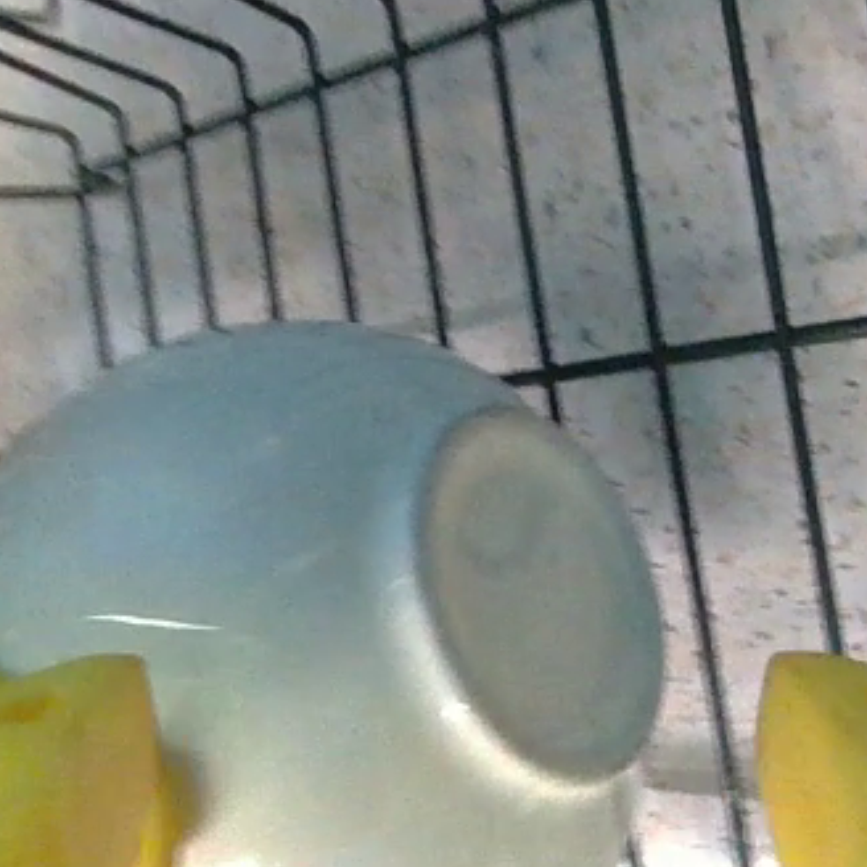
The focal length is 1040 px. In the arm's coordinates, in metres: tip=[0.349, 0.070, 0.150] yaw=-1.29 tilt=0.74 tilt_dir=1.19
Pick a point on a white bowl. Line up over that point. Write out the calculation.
White bowl: at (305, 603)
Where the gripper would land: (861, 474)
Gap right in the image ≈ -0.025 m
Gap up in the image ≈ 0.003 m
Image right, in the arm's axes = (cos(yaw), sin(yaw)) = (cos(-1.29), sin(-1.29)) = (0.277, -0.961)
Image up, in the arm's axes = (-sin(yaw), cos(yaw)) = (0.961, 0.277)
Move = gap right · image right + gap up · image up = -0.025 · (0.277, -0.961) + 0.003 · (0.961, 0.277) = (-0.004, 0.025) m
Goal = tip + move = (0.349, 0.070) + (-0.004, 0.025) = (0.345, 0.095) m
Distance to move = √((-0.004)² + 0.025²) = 0.025 m
Lined up already (within 0.02 m)? 0.025 ≥ 0.02, so no
